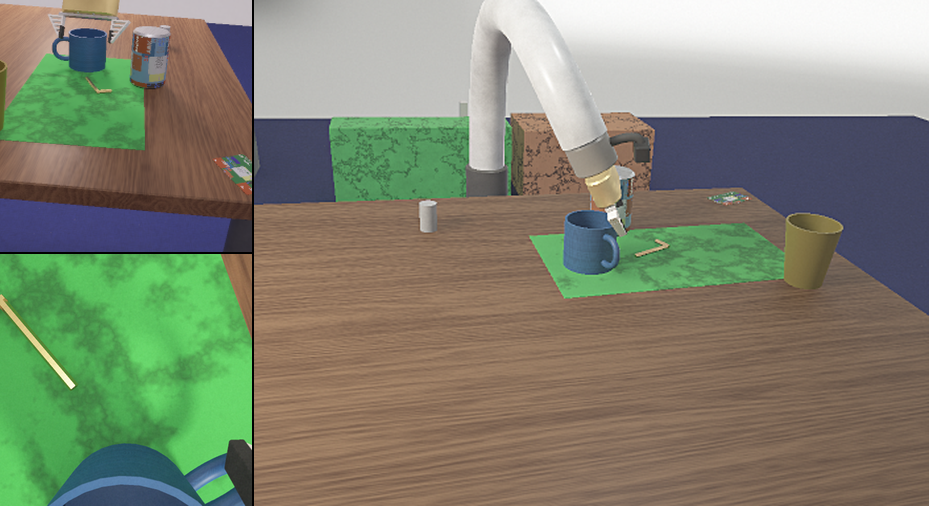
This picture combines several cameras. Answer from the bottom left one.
the hex key at column 27, row 334 depth: 7 inches
distance camera to point column 128, row 382: 7 inches
camera range to point column 26, row 289: 7 inches
